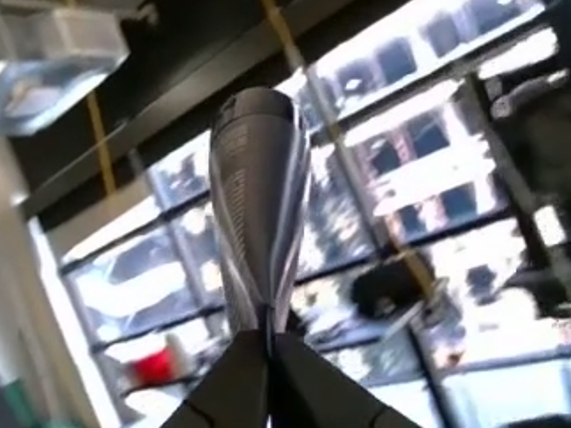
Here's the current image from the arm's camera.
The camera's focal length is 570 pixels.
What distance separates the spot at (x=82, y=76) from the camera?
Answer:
~3.52 m
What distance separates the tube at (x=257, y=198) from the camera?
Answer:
~0.12 m
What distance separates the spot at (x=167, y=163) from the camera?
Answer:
~4.19 m
